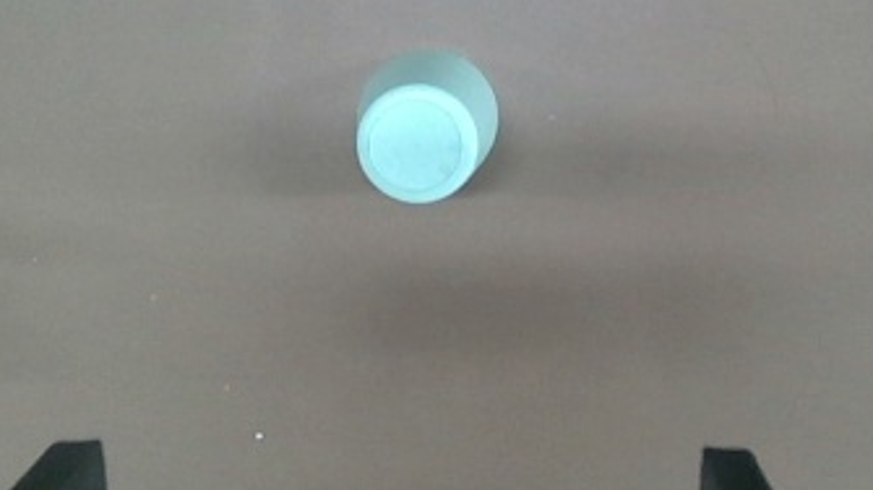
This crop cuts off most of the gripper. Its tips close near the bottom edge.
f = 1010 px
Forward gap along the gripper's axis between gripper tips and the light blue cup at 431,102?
The light blue cup at 431,102: 300mm.

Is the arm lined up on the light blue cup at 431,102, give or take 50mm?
Yes

